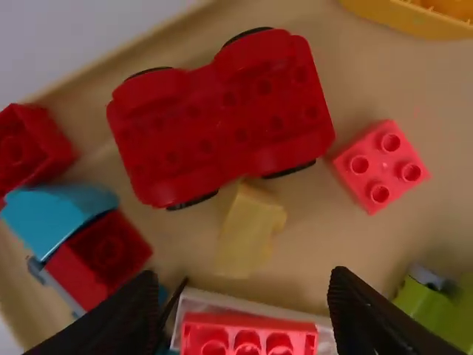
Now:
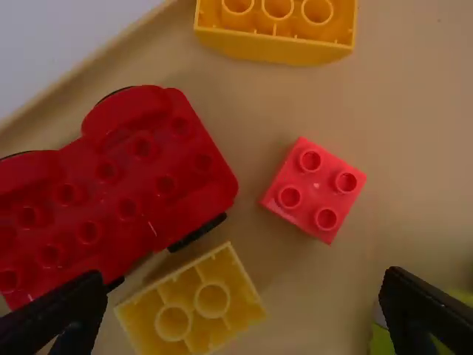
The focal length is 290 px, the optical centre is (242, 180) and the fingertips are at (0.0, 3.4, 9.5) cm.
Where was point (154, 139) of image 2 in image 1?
[276, 82]
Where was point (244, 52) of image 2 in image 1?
[368, 12]
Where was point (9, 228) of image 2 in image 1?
[144, 130]
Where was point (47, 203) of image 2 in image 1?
[174, 114]
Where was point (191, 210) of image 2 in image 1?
[291, 150]
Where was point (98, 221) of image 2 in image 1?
[211, 140]
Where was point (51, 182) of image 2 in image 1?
[181, 99]
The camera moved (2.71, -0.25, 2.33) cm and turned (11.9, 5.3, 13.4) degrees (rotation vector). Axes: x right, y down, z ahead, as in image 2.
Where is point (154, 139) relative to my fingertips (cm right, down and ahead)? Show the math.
In image 1: (276, 82)
Lens distortion: small
Corrected for the turn = (276, 82) rotated by (-11.9, -5.3, -13.4) degrees = (233, 143)
Shift in x = 233 − 154 = 79 px
Pixels from centre = 233 − 242 = -9 px
Depth = (focal length × move right − pixels from centre × move ahead) / shift = (290 × 2.71 − (-9) × 2.33) / 79 = (785.9 − (-20.97)) / 79 = 806.87 / 79 = 10.2 cm
Right of the camera = (x − centre x) × depth / focal length = (154 − 242) × 10.2 / 290 = -3.1 cm
Down from the camera = (y − centre y) × depth / focal length = (139 − 180) × 10.2 / 290 = -1.4 cm
From the fingertips = (right, down, depth) − fingertips = (-3.1, -1.4, 10.2) − (0.0, 3.4, 9.5) = (-3.1, -4.8, 0.7) cm
Between the fingers? no
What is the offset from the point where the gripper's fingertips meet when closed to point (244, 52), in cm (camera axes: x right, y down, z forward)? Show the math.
In image 1: (368, 12)
Lens distortion: small
Corrected for the turn = (368, 12) rotated by (-11.9, -5.3, -13.4) degrees = (297, 70)
Shift in x = 297 − 244 = 53 px
Pixels from centre = 297 − 242 = 55 px
Depth = (focal length × move right − pixels from centre × move ahead) / shift = (290 × 2.71 − 55 × 2.33) / 53 = (785.9 − 128.15) / 53 = 657.75 / 53 = 12.4 cm
Right of the camera = (x − centre x) × depth / focal length = (244 − 242) × 12.4 / 290 = 0.1 cm
Down from the camera = (y − centre y) × depth / focal length = (52 − 180) × 12.4 / 290 = -5.5 cm
From the fingertips = (right, down, depth) − fingertips = (0.1, -5.5, 12.4) − (0.0, 3.4, 9.5) = (0.1, -8.9, 2.9) cm
Between the fingers? no
